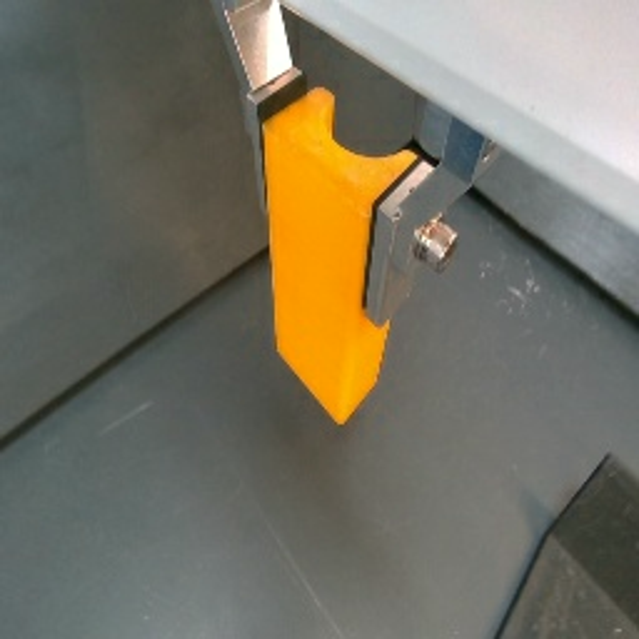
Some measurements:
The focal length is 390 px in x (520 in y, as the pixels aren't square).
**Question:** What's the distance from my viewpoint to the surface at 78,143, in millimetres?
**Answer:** 205 millimetres

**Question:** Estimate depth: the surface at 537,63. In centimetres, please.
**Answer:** 6.3 centimetres

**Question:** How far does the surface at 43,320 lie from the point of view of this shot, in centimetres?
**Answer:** 20.1 centimetres

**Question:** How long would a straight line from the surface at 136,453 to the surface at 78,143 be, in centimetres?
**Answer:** 12.7 centimetres

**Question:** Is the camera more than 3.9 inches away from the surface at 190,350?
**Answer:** yep

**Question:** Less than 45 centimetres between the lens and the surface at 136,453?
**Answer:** yep

